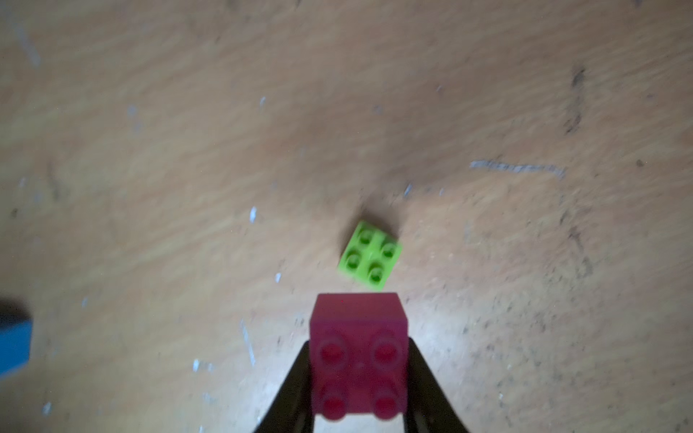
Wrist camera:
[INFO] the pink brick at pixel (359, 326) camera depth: 69 mm.
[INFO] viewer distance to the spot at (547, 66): 166 mm.
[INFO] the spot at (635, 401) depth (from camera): 175 mm.
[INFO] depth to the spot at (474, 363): 175 mm.
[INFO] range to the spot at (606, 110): 167 mm.
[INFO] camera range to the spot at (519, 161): 169 mm.
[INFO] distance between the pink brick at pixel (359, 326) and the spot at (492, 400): 175 mm.
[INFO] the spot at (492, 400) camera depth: 176 mm.
